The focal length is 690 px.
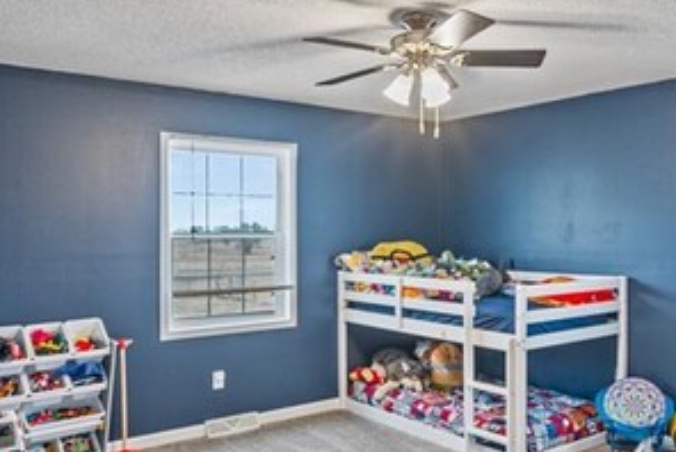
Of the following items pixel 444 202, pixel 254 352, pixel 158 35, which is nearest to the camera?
pixel 158 35

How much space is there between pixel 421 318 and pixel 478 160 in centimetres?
157

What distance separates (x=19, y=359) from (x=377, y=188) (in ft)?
8.83

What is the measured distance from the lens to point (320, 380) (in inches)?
203

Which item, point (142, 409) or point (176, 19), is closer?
point (176, 19)

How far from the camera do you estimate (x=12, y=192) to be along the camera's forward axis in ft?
13.9

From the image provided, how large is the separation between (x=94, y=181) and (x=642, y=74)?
334 cm

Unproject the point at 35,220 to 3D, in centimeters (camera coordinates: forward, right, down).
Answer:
(429, -168, -3)

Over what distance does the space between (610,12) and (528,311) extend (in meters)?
1.80

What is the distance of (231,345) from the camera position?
4827mm

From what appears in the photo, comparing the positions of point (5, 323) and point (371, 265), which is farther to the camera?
point (371, 265)

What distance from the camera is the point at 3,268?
422 centimetres

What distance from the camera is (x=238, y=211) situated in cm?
495

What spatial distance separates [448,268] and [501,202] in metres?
0.94

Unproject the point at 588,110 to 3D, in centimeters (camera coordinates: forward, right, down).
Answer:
(451, 172, -79)

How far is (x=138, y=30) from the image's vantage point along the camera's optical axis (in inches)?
133

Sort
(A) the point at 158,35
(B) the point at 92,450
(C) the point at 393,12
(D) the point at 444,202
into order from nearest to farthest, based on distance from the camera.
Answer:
(C) the point at 393,12
(A) the point at 158,35
(B) the point at 92,450
(D) the point at 444,202

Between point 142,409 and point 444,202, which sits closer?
point 142,409

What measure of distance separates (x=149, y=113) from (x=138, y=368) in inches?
62.7

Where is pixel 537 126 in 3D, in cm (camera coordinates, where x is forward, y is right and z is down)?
(490, 148, -73)

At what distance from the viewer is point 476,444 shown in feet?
13.2

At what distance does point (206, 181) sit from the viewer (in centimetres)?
483

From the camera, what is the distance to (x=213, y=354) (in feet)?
15.6
